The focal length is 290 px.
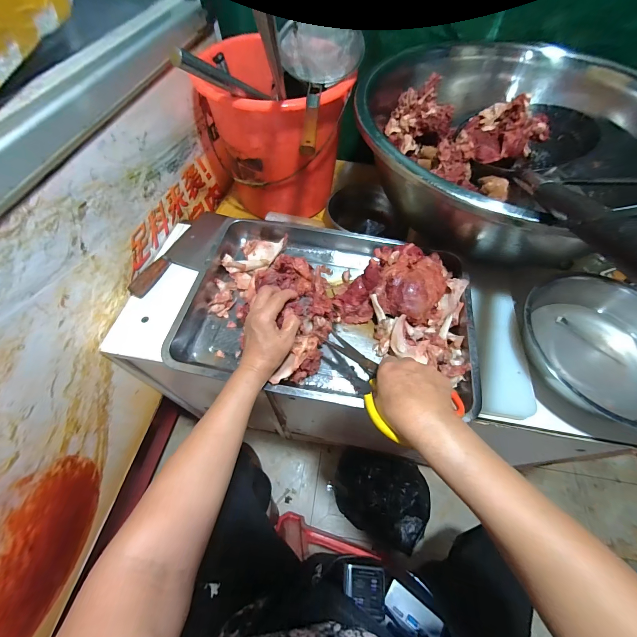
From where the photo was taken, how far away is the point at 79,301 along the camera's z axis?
489 mm

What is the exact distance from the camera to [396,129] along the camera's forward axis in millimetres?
719

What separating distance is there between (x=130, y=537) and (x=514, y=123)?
37.56 inches

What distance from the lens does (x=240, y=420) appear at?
1.175 ft

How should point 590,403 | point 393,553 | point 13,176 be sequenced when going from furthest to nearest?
point 393,553 → point 590,403 → point 13,176

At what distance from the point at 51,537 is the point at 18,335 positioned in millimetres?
376

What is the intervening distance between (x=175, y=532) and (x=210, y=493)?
0.043 meters

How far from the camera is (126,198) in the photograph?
560mm

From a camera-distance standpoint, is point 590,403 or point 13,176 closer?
point 13,176

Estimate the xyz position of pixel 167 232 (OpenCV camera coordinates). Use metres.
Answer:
(-0.364, -0.207, 0.695)

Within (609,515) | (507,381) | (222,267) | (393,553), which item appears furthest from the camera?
(609,515)

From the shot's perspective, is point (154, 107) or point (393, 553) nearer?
point (154, 107)

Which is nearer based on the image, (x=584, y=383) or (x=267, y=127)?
(x=584, y=383)

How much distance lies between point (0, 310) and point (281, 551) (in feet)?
1.720

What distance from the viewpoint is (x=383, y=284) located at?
51.6 cm

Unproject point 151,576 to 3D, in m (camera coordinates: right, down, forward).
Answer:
(-0.138, 0.214, 0.239)

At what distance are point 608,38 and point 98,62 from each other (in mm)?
1274

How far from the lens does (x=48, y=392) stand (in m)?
0.460

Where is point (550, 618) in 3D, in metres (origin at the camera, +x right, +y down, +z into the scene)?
(0.177, 0.229, 0.220)

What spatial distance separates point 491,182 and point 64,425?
0.977m

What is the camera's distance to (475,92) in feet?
2.310

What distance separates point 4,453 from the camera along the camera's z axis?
0.412 meters

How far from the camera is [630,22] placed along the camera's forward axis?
808 mm
